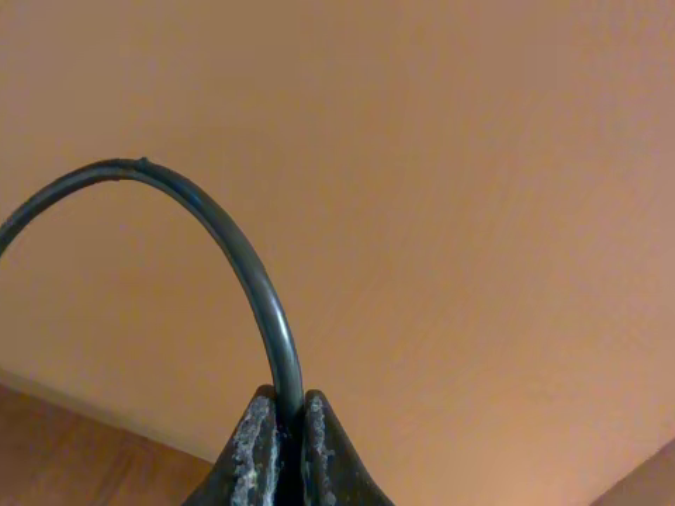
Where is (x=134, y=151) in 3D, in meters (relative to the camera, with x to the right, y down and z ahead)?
(-0.155, -0.078, 0.336)

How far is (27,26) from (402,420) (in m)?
0.433

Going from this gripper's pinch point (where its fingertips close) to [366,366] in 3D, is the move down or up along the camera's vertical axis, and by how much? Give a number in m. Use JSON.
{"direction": "down", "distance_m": 0.062}

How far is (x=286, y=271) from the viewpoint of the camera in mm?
365

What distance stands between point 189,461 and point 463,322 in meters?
0.347

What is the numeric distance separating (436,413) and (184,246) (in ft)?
0.856

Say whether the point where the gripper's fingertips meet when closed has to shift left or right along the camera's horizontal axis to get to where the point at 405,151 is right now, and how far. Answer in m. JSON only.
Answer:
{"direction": "right", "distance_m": 0.053}

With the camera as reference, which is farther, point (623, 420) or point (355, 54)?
point (623, 420)

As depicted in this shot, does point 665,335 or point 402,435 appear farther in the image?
point 402,435

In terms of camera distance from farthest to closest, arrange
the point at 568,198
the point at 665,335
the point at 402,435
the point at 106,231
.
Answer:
the point at 402,435 → the point at 106,231 → the point at 665,335 → the point at 568,198

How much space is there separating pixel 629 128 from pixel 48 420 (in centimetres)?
59.9

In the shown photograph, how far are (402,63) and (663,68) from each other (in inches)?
5.42

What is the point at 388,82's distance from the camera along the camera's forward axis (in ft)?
0.931

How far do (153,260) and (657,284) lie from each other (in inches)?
14.72

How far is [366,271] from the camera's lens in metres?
0.352

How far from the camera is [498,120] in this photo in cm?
28.5

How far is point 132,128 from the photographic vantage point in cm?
32.7

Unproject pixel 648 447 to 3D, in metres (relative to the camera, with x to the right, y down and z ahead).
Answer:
(0.250, 0.157, 0.390)

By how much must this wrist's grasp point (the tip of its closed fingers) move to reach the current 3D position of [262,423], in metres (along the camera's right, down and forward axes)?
(-0.004, -0.006, -0.020)

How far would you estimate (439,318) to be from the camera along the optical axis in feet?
1.187

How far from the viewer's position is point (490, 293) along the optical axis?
34.3 centimetres

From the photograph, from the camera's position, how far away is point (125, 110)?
320mm

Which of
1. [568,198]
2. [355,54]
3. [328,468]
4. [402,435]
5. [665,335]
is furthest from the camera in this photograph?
[402,435]

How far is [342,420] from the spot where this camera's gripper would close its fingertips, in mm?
356

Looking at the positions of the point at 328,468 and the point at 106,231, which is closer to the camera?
the point at 328,468

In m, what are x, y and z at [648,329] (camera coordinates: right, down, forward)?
(0.217, 0.054, 0.338)

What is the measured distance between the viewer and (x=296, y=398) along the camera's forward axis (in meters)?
0.085
